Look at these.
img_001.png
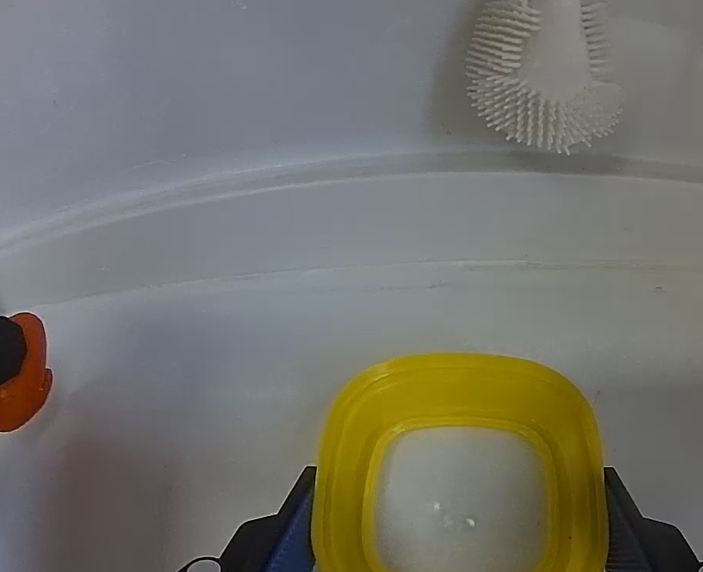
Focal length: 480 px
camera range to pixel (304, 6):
0.13 metres.
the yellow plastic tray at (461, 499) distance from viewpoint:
0.11 metres.
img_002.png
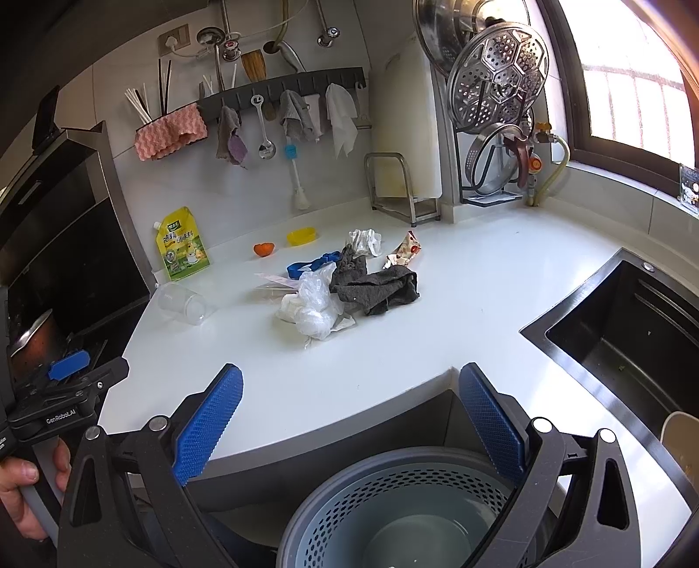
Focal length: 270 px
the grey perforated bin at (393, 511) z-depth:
0.31 metres.
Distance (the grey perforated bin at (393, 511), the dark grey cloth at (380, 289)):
0.34 metres.
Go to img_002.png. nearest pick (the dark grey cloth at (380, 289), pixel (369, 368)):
Pixel (369, 368).
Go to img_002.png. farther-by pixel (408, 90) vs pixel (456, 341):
0.16 metres.
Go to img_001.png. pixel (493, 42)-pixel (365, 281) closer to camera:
Pixel (493, 42).
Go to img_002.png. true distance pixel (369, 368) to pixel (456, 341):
0.10 metres.
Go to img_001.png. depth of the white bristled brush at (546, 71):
0.12 metres.
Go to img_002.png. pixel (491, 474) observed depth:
0.20 metres.
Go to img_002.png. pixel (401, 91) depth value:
0.46 metres.
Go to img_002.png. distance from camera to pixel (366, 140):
0.66 metres.
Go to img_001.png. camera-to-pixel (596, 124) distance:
0.13 metres.
